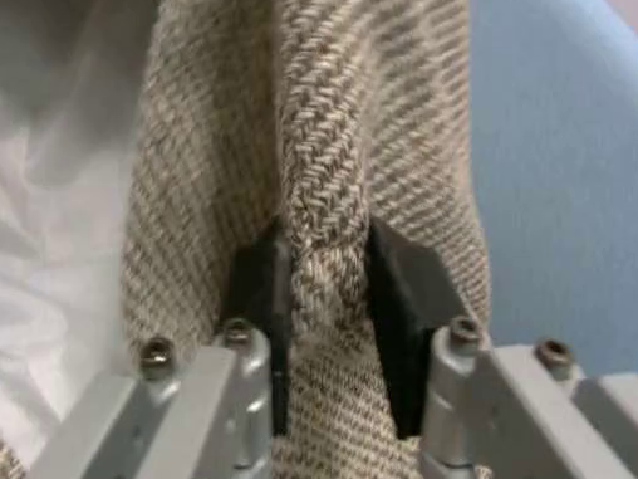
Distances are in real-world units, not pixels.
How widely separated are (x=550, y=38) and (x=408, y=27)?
40.0cm

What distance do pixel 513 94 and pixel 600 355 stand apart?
0.263 m

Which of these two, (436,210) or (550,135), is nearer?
(436,210)

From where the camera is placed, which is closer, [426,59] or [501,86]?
[426,59]

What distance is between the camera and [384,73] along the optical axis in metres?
0.168

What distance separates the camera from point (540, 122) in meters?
0.497

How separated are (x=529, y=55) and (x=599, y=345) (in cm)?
27.6

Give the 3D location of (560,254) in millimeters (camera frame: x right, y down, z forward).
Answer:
(292, 14, 516)

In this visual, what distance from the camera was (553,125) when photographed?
0.494m

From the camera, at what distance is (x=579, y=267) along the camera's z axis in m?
0.512

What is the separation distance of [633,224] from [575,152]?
0.287ft

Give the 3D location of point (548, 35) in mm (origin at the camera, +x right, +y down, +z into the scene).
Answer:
(257, -171, 480)

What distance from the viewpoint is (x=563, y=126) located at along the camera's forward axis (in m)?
0.491

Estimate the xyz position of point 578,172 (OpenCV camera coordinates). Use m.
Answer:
(0.299, -0.057, 0.495)

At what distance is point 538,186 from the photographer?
0.510m

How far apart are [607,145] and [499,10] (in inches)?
6.53

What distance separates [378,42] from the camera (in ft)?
0.532

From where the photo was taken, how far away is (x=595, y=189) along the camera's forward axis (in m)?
0.493

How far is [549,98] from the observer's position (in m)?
0.490

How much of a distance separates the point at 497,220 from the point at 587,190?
9.6 centimetres

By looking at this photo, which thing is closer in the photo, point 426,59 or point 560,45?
point 426,59
